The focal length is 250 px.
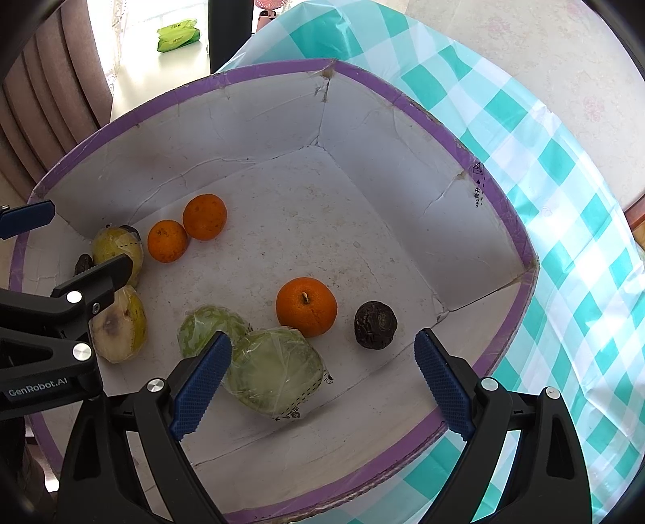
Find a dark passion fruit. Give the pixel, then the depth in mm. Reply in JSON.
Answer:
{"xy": [375, 324], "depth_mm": 175}

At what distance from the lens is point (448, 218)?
179mm

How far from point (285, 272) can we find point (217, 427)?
14.4 centimetres

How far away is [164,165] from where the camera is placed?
18.2cm

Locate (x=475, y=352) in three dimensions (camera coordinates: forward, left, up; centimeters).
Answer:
(10.5, -7.7, -4.3)

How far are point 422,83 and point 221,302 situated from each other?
1.124 ft

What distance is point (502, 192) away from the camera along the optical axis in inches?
5.09

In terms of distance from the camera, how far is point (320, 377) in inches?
5.82

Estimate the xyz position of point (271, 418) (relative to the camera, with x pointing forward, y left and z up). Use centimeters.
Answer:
(16.3, 4.1, -11.7)

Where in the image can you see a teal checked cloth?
(564, 241)

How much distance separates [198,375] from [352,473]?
2.76 inches

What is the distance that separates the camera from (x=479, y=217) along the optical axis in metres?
0.152

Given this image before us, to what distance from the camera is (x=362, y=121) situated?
0.660 feet

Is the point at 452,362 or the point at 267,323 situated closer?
the point at 452,362

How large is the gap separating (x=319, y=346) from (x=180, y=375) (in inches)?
5.04

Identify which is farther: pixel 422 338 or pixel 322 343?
pixel 322 343

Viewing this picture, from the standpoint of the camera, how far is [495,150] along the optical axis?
27.4 cm

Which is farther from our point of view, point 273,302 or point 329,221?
point 329,221

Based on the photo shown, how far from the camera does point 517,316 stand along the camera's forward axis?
9.7 centimetres
